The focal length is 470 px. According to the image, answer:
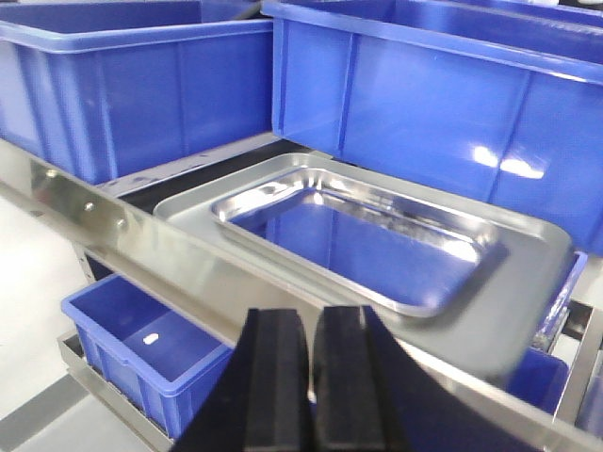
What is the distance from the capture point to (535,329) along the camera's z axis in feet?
1.147

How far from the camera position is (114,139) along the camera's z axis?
0.529 m

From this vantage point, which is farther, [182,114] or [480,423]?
[182,114]

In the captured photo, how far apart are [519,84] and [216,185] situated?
0.329 m

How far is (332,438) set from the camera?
0.241 ft

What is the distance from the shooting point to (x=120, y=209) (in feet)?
1.486

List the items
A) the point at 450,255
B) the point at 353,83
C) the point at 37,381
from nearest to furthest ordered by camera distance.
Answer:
the point at 450,255, the point at 353,83, the point at 37,381

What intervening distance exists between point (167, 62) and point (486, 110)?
14.06 inches

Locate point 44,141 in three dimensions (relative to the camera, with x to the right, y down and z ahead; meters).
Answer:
(-0.295, -0.082, 0.545)

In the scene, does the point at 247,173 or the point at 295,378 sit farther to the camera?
the point at 247,173

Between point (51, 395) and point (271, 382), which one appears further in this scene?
point (51, 395)

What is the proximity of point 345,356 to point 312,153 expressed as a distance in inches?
20.83

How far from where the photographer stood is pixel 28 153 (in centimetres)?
57.8

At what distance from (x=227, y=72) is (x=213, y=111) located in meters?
0.055

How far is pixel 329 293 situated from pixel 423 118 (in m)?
0.264

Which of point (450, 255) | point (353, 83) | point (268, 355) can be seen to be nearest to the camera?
point (268, 355)

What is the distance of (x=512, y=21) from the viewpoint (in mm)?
698

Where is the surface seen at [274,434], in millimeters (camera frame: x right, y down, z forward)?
(-4, 34, 72)

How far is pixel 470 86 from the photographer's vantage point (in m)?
0.481

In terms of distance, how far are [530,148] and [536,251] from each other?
0.366 ft

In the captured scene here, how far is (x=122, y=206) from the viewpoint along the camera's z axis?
1.474ft

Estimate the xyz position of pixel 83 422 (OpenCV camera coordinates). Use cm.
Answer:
(-56.3, 54.6, 122.6)

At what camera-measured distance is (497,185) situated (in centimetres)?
50.4
